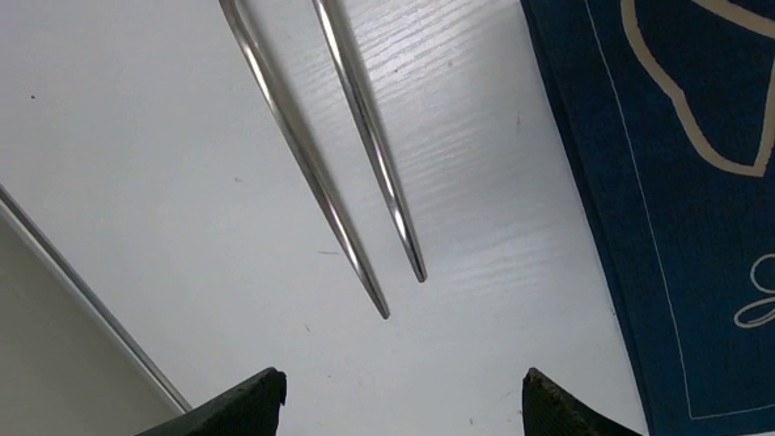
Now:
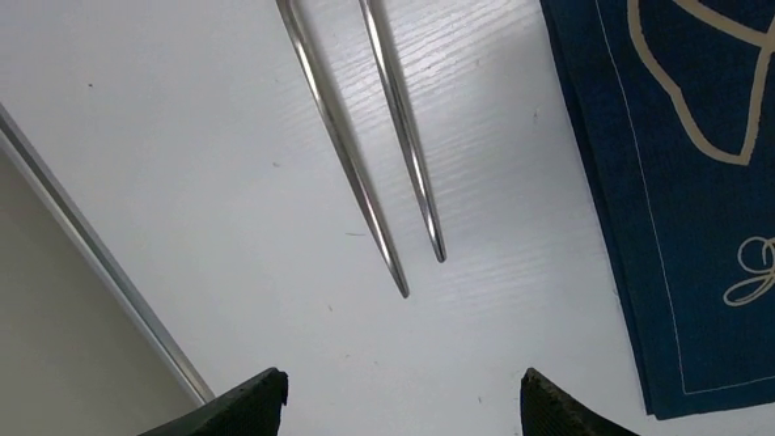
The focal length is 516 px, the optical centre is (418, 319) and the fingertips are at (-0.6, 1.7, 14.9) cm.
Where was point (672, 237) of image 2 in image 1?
[676, 254]
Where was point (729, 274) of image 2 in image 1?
[741, 294]
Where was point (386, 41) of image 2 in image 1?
[346, 41]
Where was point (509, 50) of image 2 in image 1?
[485, 49]
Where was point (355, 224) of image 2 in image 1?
[326, 242]
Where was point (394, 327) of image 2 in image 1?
[377, 347]
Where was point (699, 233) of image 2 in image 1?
[707, 250]
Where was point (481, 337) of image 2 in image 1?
[468, 358]
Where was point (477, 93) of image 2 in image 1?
[451, 98]
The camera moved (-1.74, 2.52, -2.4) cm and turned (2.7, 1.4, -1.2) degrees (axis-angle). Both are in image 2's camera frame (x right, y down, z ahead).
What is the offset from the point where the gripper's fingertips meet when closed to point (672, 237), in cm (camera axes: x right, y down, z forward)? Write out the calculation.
Same point in image 1: (676, 254)
Lens distortion: small
Without the rotation = (676, 254) rotated by (-2.7, -1.4, 1.2) degrees = (660, 284)
Disparity in y = 284 - 237 = 47 px
Pixels from centre = 284 - 319 = -35 px
Depth = (focal length × move down - pixels from centre × move ahead) / disparity = (516 × 2.52 - (-35) × (-2.4)) / 47 = (1300.32 - 84) / 47 = 1216.32 / 47 = 25.9 cm
Right of the camera = (x - centre x) × depth / focal length = (672 - 418) × 25.9 / 516 = 12.7 cm
Down from the camera = (y - centre y) × depth / focal length = (237 - 319) × 25.9 / 516 = -4.1 cm
Offset = (right, down, depth) - fingertips = (12.7, -4.1, 25.9) - (-0.6, 1.7, 14.9) = (13.3, -5.8, 11.0) cm
If I closed now, would that point be between the fingertips? no
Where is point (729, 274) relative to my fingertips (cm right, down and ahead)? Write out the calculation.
Same point in image 1: (741, 294)
Lens distortion: small
Without the rotation = (741, 294) rotated by (-2.7, -1.4, 1.2) degrees = (724, 325)
Disparity in y = 325 - 274 = 51 px
Pixels from centre = 325 - 319 = 6 px
Depth = (focal length × move down - pixels from centre × move ahead) / disparity = (516 × 2.52 - 6 × (-2.4)) / 51 = (1300.32 - (-14.4)) / 51 = 1314.72 / 51 = 25.8 cm
Right of the camera ≈ 15.8 cm
Down from the camera ≈ -2.3 cm
Offset = (right, down, depth) - fingertips = (15.8, -2.3, 25.8) - (-0.6, 1.7, 14.9) = (16.4, -4.0, 10.9) cm
If I closed now, would that point be between the fingertips? no
